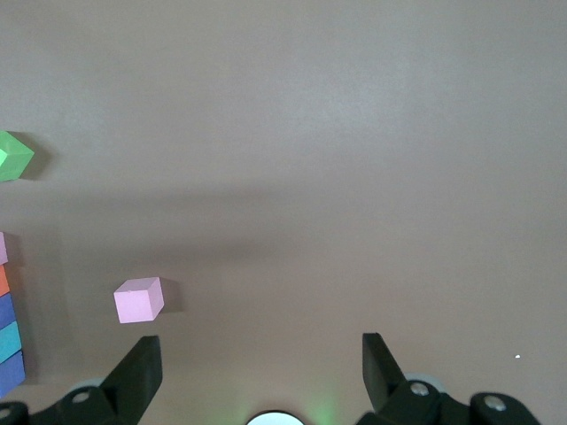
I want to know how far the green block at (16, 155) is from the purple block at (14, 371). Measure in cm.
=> 43.0
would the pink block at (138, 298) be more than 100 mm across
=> No
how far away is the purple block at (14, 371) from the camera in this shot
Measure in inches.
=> 26.3
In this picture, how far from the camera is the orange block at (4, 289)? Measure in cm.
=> 64.5
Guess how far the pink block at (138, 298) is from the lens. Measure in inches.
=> 23.2
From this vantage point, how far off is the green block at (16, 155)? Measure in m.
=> 0.557
